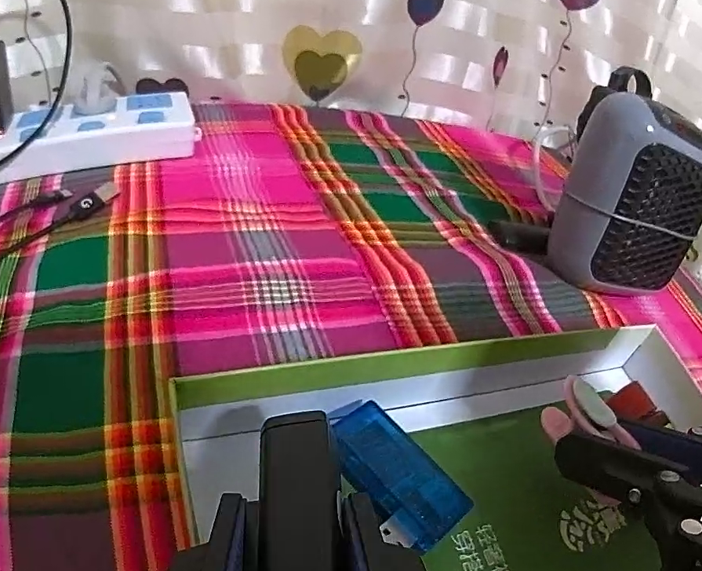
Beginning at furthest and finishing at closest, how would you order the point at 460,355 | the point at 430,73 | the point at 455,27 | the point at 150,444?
the point at 430,73
the point at 455,27
the point at 460,355
the point at 150,444

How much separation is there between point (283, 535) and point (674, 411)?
8.68 inches

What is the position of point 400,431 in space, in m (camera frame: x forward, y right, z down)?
(0.159, 0.017, 0.049)

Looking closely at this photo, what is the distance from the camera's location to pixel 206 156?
31.6 cm

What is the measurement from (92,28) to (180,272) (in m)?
0.255

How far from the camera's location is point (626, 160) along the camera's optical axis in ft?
0.763

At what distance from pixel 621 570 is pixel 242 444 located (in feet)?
0.530

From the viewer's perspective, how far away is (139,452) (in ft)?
0.475

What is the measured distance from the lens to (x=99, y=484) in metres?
0.132

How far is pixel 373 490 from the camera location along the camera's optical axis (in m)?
0.145

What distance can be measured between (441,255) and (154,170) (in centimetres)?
18.6

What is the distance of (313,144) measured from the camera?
1.185ft

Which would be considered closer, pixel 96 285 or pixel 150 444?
pixel 150 444

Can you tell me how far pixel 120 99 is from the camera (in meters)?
0.319

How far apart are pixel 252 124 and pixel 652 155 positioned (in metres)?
0.290

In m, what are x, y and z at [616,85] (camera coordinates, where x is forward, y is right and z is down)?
(0.268, 0.177, -0.140)

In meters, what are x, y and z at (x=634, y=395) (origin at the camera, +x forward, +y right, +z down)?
(0.186, 0.128, 0.042)

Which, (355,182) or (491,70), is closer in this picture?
(355,182)

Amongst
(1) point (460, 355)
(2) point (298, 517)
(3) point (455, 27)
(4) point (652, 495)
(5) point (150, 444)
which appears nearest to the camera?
(2) point (298, 517)

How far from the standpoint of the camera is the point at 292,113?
0.408 metres

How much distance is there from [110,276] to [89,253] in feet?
0.077

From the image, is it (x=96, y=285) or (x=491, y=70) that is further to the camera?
(x=491, y=70)

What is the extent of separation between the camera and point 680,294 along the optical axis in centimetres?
35.5
